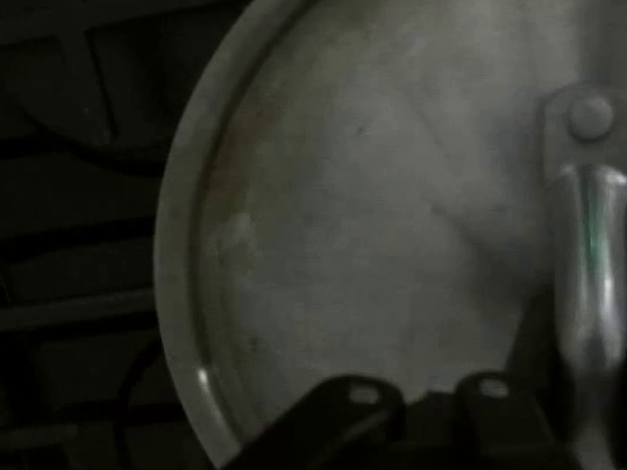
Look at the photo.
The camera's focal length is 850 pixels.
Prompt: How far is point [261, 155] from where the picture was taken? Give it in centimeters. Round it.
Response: 20

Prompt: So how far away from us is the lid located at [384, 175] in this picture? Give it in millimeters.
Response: 192

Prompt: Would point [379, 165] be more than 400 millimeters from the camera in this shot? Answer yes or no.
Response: No.

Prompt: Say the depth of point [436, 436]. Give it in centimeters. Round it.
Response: 12

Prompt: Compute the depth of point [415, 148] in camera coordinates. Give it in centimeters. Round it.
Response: 19

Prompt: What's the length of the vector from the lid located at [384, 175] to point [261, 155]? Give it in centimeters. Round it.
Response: 3

